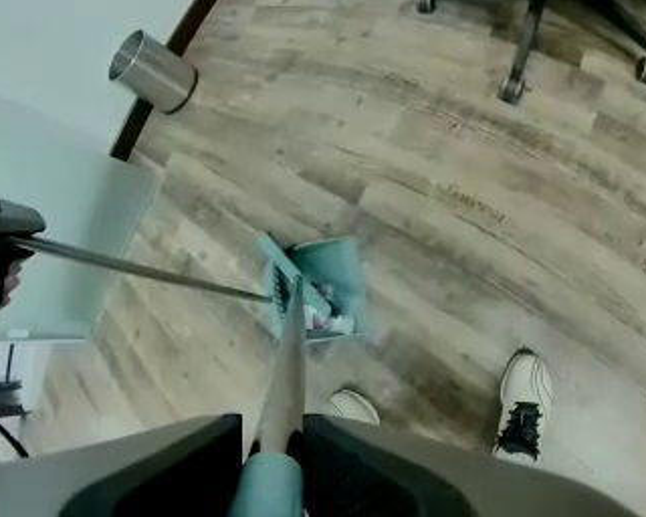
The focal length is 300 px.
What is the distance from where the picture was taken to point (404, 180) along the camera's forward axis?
28.04 inches

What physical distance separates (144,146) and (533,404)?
1.57 m

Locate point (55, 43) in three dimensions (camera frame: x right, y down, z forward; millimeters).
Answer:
(-955, -825, 726)

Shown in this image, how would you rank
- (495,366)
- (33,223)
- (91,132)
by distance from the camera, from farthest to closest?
(91,132) > (495,366) > (33,223)

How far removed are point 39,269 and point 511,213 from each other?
150.2 cm

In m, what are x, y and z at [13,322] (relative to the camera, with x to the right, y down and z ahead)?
(-1.238, 0.255, 0.835)

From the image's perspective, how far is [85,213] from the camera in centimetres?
91.8

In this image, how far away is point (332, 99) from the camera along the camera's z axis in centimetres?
81.8

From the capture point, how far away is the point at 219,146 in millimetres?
969

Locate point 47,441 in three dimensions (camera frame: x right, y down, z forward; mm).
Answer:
(-1758, 1210, 1298)

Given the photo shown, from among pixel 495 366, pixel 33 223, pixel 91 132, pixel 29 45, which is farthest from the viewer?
pixel 91 132

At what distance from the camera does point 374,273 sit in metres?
0.71

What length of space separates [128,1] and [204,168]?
819mm

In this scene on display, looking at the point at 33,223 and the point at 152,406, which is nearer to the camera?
the point at 33,223

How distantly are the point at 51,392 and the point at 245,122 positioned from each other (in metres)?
1.91

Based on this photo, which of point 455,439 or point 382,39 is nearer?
point 455,439

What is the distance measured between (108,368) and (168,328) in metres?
0.48

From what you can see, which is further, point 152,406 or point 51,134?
point 152,406

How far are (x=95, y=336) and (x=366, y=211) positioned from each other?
130.4cm

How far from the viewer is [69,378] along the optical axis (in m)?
1.21

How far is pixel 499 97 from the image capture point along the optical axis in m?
0.64

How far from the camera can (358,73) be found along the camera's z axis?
0.80m

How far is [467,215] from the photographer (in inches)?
25.52
